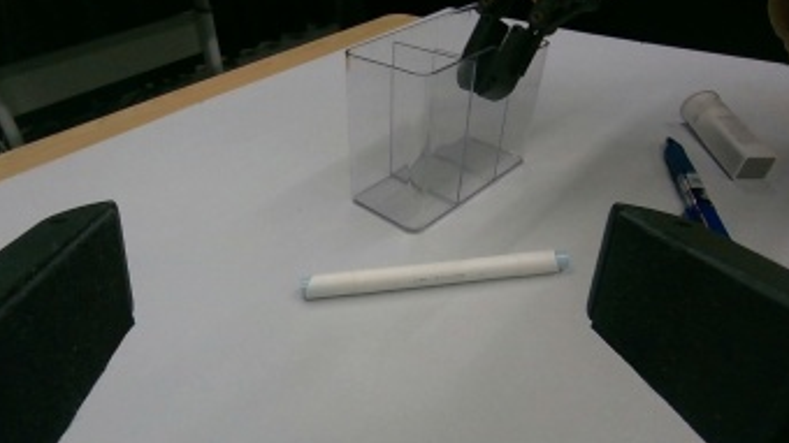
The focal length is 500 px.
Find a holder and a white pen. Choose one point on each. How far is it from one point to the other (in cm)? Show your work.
Holder: pixel (432, 131), depth ≈ 27.3 cm
White pen: pixel (432, 274), depth ≈ 27.3 cm
Difference in the image plane ≈ 7.8 cm
Depth difference = 27.3 - 27.3 = 0.0 cm
Distance = sqrt(difference in the image plane^2 + depth difference^2) = sqrt(7.8^2 + 0.0^2) = 7.8 cm
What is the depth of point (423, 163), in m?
0.283
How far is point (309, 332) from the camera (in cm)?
25.8
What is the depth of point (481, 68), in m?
0.276
